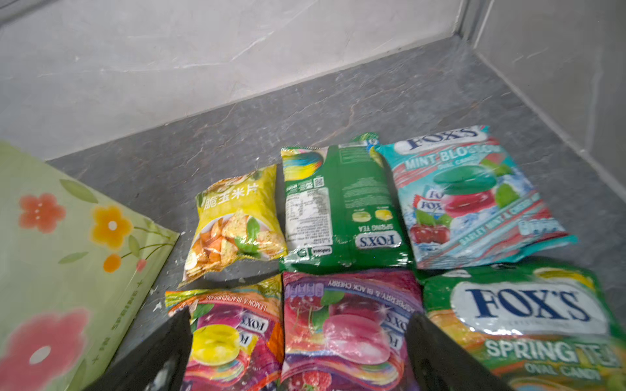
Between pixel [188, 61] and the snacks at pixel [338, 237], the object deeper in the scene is pixel [188, 61].
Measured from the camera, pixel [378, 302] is 19 cm away.
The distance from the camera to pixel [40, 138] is 52 cm.
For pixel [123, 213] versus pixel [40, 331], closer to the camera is pixel [40, 331].
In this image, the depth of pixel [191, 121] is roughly 46 cm.
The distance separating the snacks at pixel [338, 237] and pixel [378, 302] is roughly 7 cm.
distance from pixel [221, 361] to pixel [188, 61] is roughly 46 cm
